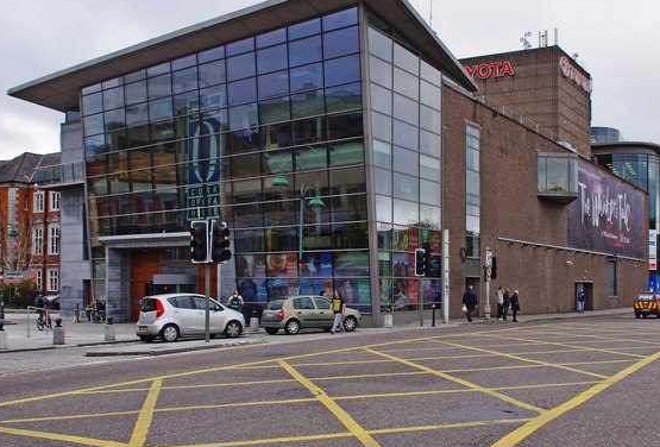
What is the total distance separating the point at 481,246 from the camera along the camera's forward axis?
4012 centimetres

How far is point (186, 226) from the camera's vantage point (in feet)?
121

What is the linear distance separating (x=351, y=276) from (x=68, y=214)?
22215 millimetres

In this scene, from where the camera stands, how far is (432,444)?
7493 mm

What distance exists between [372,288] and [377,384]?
61.5 ft

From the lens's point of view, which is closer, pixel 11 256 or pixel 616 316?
pixel 616 316

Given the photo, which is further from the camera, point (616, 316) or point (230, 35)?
point (616, 316)

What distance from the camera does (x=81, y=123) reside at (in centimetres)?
4185

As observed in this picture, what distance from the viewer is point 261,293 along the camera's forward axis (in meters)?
33.8

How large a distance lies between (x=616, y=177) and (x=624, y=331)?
140ft

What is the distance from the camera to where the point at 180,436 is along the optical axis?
795 cm

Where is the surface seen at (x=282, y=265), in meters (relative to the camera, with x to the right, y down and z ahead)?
(-2.23, 1.98, 33.14)

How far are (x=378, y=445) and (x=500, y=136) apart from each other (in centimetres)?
3775

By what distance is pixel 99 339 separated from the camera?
2450cm

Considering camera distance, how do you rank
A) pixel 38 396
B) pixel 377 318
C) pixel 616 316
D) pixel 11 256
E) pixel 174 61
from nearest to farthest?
1. pixel 38 396
2. pixel 377 318
3. pixel 174 61
4. pixel 616 316
5. pixel 11 256

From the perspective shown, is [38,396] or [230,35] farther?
[230,35]

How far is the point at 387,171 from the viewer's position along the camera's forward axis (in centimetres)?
3141

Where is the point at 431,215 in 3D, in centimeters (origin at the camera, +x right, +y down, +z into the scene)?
(505, -39, 3504)

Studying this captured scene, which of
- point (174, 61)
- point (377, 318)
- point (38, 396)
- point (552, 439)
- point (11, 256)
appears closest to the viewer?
point (552, 439)

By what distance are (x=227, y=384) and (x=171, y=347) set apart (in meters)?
8.01

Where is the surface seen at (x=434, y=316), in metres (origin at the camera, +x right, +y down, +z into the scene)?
(4.91, 4.38, 32.94)

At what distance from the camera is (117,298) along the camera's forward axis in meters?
38.9

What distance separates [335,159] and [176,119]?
34.6 ft
